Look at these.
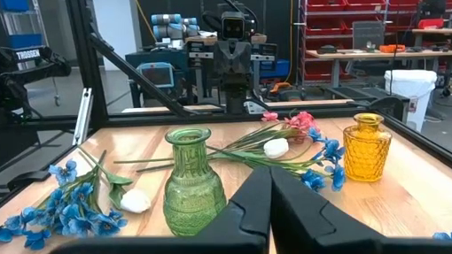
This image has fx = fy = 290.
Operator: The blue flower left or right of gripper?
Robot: Left.
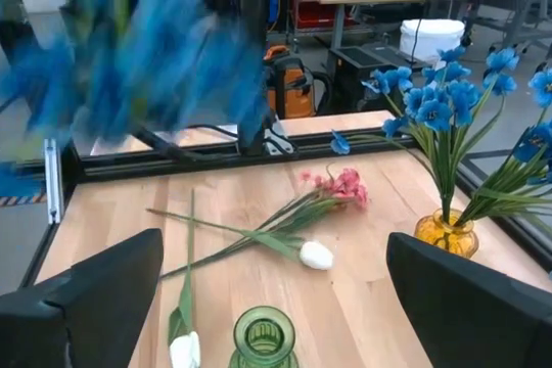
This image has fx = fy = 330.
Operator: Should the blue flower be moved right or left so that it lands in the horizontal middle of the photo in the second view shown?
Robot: Left.
